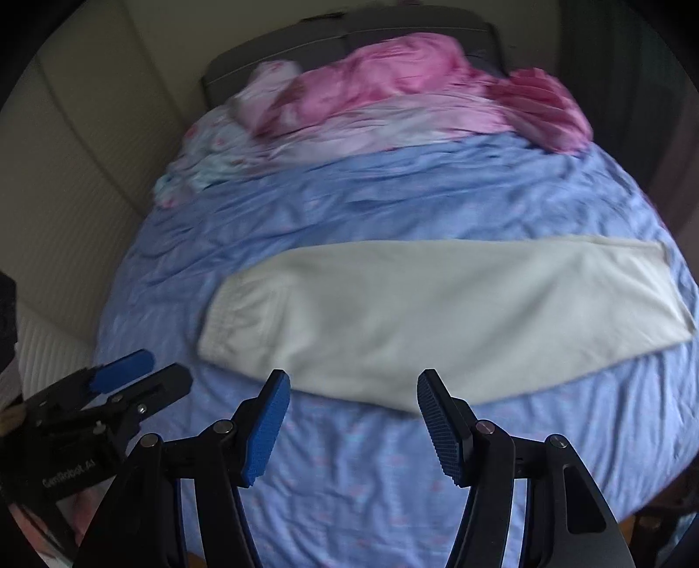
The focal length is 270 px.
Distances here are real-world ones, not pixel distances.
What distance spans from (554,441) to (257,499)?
396 millimetres

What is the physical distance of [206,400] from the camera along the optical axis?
0.38 m

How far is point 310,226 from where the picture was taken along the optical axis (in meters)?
0.49

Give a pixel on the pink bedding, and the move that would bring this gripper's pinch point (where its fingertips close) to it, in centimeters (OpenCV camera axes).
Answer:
(406, 88), offset (14.8, -64.1, 44.9)

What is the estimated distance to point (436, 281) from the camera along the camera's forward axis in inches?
15.10

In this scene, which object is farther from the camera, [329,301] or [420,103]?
[420,103]

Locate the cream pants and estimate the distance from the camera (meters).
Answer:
[437, 318], 0.359 meters

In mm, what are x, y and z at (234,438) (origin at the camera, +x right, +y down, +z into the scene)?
(-38, 44, 72)

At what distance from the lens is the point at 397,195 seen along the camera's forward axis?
465mm

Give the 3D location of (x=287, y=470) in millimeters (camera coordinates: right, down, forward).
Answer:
(-91, 235, 310)

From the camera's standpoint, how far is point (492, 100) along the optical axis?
51.7 centimetres

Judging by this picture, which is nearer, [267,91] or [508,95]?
[508,95]

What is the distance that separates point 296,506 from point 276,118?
85.0 cm

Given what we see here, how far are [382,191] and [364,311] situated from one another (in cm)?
23.8

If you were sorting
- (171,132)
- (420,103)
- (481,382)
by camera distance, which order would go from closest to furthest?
(481,382) → (420,103) → (171,132)

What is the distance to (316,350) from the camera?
367 mm

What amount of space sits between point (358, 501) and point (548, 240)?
1.670 feet

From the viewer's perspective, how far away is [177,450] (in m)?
0.06

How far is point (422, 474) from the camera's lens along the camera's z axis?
279 millimetres
